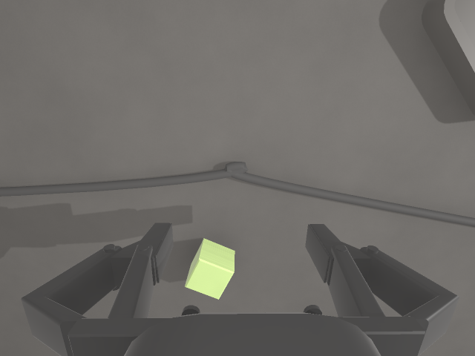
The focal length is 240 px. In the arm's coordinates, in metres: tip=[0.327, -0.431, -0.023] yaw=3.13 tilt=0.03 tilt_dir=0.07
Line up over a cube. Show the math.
Cube: at (211, 269)
Spot straight below the gripper: (239, 198)
Offset right in the image ~ -0.019 m
Offset up in the image ~ -0.045 m
Image right, in the arm's axes = (cos(yaw), sin(yaw)) = (cos(3.13), sin(3.13)) = (-1.000, 0.012)
Image up, in the arm's axes = (-sin(yaw), cos(yaw)) = (-0.012, -1.000)
Move = offset right * image right + offset up * image up = -0.019 * (-1.000, 0.012) + (-0.045) * (-0.012, -1.000) = (0.020, 0.045) m
New position = tip + move = (0.327, -0.431) + (0.020, 0.045) = (0.347, -0.386) m
Distance to move = sqrt(0.020**2 + 0.045**2) = 0.049 m
Lined up already (within 0.02 m)? 0.049 >= 0.02, so no
